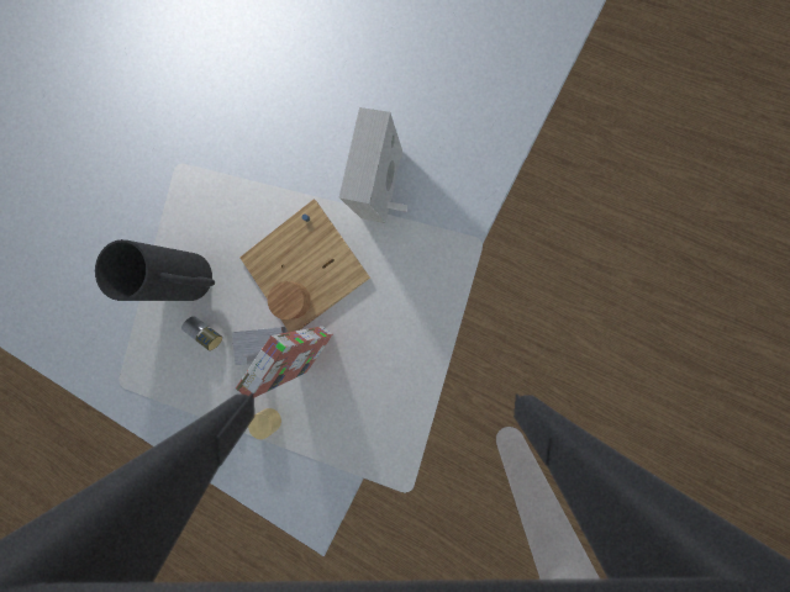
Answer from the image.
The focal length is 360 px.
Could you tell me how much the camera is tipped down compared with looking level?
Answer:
approx. 81 deg
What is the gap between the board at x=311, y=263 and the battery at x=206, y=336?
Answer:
approx. 8.6 centimetres
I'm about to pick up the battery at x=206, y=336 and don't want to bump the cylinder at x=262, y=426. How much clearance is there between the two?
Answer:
approx. 11.2 centimetres
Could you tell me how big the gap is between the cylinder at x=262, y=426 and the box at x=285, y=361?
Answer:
approx. 7.1 centimetres
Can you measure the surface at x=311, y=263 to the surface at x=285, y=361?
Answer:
approx. 15.9 centimetres
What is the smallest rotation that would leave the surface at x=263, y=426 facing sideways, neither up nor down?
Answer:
approx. 89 deg
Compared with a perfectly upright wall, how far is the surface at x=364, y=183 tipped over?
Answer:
approx. 90 deg
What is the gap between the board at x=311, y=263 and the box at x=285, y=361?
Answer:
approx. 1.4 centimetres
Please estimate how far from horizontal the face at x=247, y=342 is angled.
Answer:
approx. 0 deg
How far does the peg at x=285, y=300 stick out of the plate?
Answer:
approx. 2.4 centimetres
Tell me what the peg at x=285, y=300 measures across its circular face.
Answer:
approx. 5.0 centimetres
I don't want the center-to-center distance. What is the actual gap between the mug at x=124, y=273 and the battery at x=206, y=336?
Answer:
approx. 2.4 centimetres
